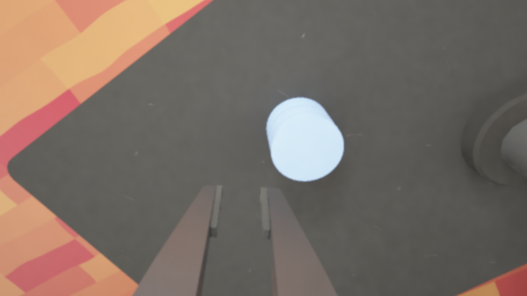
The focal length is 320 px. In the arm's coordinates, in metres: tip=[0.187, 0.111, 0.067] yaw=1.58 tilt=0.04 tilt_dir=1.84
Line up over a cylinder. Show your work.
Cylinder: pixel (303, 140)
Where the gripper would land: (239, 79)
Error right in the image ≈ 0.048 m
Error up in the image ≈ -0.032 m
Image right, in the arm's axes = (cos(yaw), sin(yaw)) = (cos(1.58), sin(1.58)) = (-0.009, 1.000)
Image up, in the arm's axes = (-sin(yaw), cos(yaw)) = (-1.000, -0.009)
Move = error right × image right + error up × image up = 0.048 × (-0.009, 1.000) + (-0.032) × (-1.000, -0.009) = (0.032, 0.048) m
New position = tip + move = (0.187, 0.111) + (0.032, 0.048) = (0.219, 0.159) m
Distance to move = √(0.032² + 0.048²) = 0.058 m
Lined up to begin with (within 0.02 m)? 0.058 ≥ 0.02, so no
